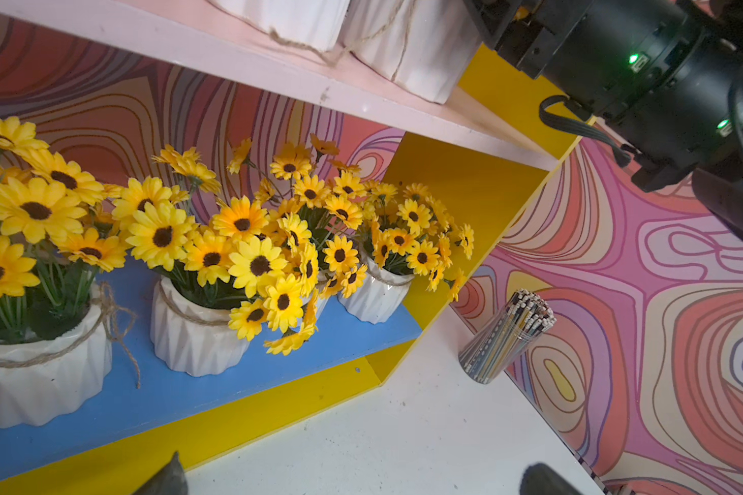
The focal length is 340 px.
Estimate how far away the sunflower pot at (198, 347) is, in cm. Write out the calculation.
Real size ≈ 8.3 cm
Edge pixels: (152, 314), (239, 361)
Apparent size = √((239 − 152)² + (361 − 314)²) = 99 px
Depth = focal length × real size / apparent size = 340 × 8.3 / 99 = 28.5 cm
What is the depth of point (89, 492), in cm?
33.0
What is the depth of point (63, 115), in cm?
42.4
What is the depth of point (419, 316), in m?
0.502
